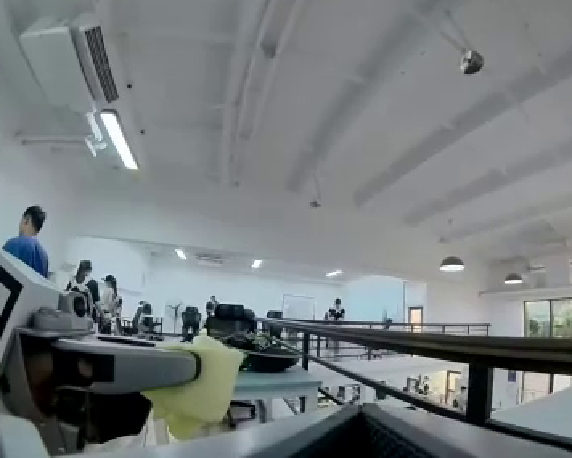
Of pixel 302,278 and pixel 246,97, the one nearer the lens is pixel 246,97.
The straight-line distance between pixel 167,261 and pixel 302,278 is 3.05 m.
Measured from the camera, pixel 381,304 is 5.33 m away.
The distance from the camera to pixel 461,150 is 3.12 m.
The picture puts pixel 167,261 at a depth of 5.50 m.
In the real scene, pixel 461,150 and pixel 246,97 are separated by 3.09 m, point to point.
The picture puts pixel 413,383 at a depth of 4.90 m.
